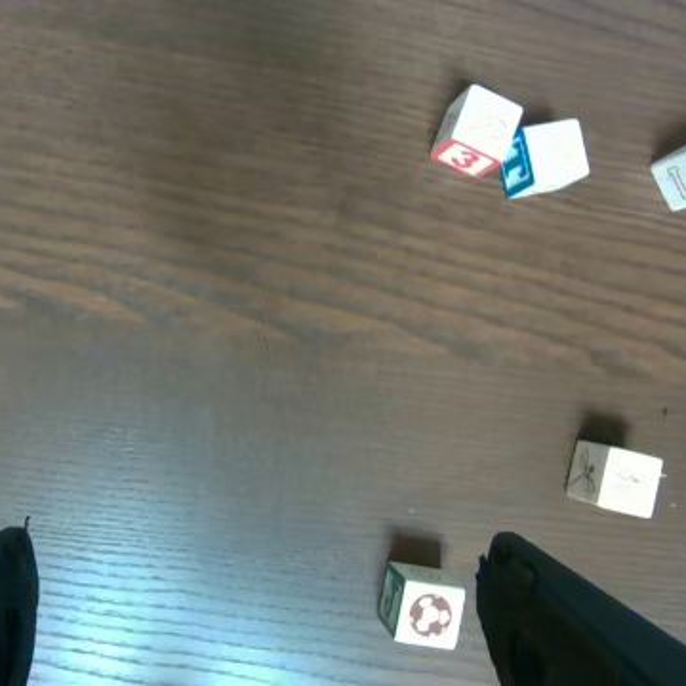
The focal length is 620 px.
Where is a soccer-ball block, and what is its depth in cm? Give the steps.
Pixel: (422, 591)
Edge pixels: (382, 599), (461, 612)
Span in the image = √((461 − 382)² + (612 − 599)²) = 80 px
Actual span ≈ 3.8 cm
Distance from the camera = focal length × actual span ÷ span in the image = 620 × 3.8 ÷ 80 = 29.4 cm
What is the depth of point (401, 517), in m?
0.322
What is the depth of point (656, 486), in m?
0.306
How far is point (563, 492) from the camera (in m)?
0.333
